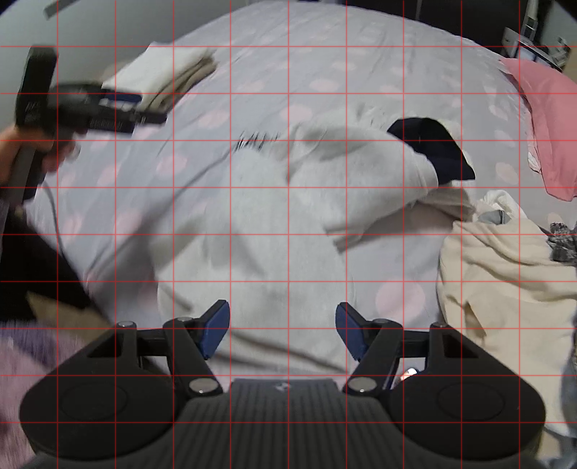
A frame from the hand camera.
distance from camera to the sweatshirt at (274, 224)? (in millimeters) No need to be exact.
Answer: 330 millimetres
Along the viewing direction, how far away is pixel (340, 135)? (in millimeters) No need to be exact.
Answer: 354 millimetres
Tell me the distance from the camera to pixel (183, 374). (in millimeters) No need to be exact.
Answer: 59 millimetres
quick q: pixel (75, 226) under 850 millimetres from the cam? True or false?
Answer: True
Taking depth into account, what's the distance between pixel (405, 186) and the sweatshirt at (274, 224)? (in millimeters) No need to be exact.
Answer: 178 millimetres
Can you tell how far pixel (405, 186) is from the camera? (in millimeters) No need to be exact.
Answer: 322 millimetres
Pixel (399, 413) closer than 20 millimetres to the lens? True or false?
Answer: False
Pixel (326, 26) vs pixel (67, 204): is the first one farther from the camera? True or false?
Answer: True
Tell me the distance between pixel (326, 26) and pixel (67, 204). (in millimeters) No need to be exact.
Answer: 1139 millimetres
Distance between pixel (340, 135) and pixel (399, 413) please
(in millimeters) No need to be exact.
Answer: 366 millimetres
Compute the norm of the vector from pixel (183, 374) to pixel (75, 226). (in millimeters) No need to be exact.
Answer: 607 millimetres
